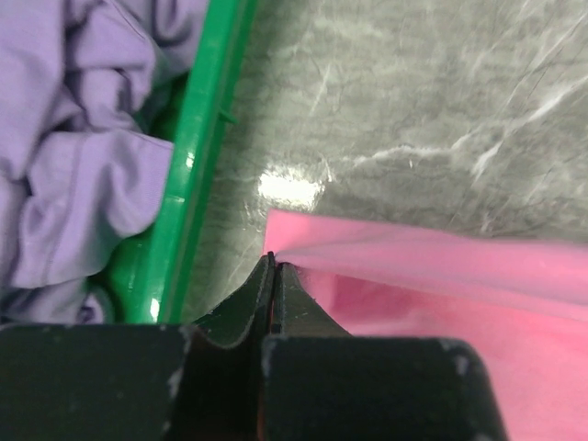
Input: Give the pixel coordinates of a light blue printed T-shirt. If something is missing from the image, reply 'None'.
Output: None
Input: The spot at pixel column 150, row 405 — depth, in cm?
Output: about 3.0 centimeters
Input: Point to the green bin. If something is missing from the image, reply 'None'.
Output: column 197, row 156
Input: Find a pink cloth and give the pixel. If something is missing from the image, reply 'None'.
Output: column 413, row 266
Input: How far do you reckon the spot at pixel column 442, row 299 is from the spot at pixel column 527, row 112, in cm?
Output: about 10.8 centimeters
